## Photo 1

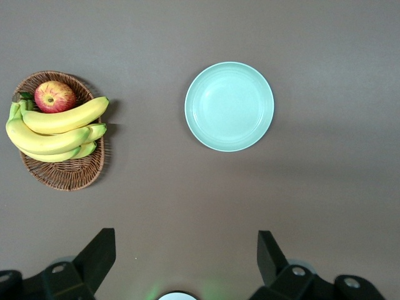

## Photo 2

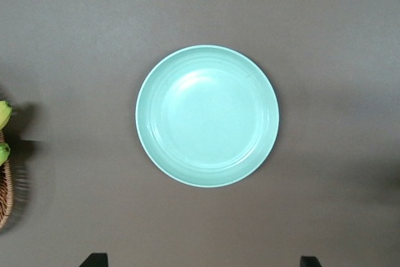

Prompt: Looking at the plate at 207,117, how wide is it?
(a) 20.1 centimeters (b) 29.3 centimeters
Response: a

